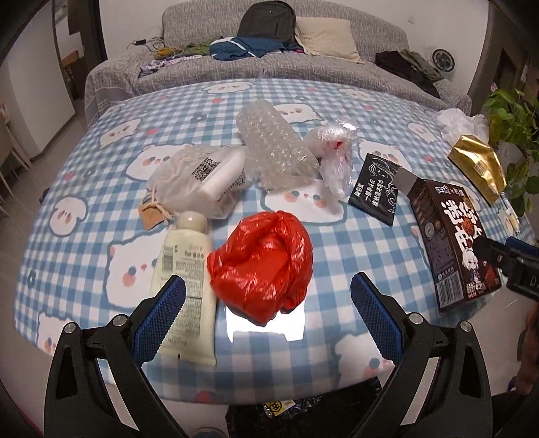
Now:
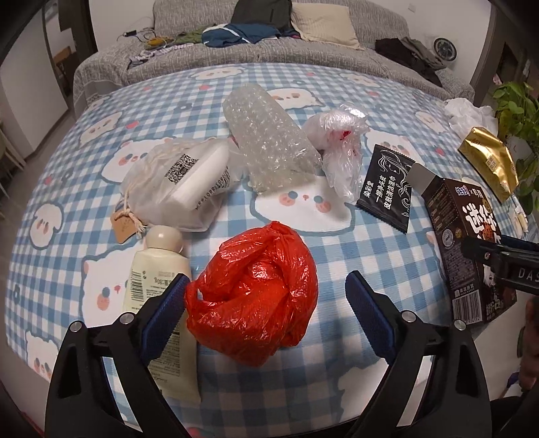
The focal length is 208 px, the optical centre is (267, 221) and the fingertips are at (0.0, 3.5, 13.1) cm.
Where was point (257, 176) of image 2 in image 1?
[267, 177]
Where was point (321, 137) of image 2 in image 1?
[319, 147]
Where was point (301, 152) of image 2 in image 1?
[302, 158]
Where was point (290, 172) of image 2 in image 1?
[293, 175]
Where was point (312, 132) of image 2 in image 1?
[311, 143]
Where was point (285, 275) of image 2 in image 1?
[287, 245]
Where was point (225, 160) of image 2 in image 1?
[242, 163]
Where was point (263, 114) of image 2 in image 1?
[271, 127]
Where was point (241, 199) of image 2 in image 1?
[253, 196]
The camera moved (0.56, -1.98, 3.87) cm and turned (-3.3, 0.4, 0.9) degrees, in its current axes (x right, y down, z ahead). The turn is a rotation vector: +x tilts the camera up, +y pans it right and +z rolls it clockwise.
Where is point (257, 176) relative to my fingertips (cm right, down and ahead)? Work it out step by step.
Same point in image 1: (267, 177)
Lens distortion: too large to triangulate
Depth ≈ 17.3 cm
Right of the camera = (x - centre x) * depth / focal length = (257 - 267) * 17.3 / 208 = -0.8 cm
Down from the camera = (y - centre y) * depth / focal length = (176 - 221) * 17.3 / 208 = -3.7 cm
Offset = (right, down, depth) - fingertips = (-0.8, -3.7, 17.3) - (0.0, 3.5, 13.1) = (-0.8, -7.2, 4.2) cm
Would closing now pinch that exact spot? no
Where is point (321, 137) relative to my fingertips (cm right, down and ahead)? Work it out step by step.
Same point in image 1: (319, 147)
Lens distortion: small
Without the rotation = (319, 147) rotated by (3.3, -0.4, -0.9) degrees = (317, 133)
Shift in x = 317 - 321 = -4 px, too small to triangulate
Depth ≈ 17.0 cm
Right of the camera ≈ 4.8 cm
Down from the camera ≈ -7.4 cm
Offset = (right, down, depth) - fingertips = (4.8, -7.4, 17.0) - (0.0, 3.5, 13.1) = (4.8, -10.9, 3.9) cm
Would closing now pinch that exact spot? no
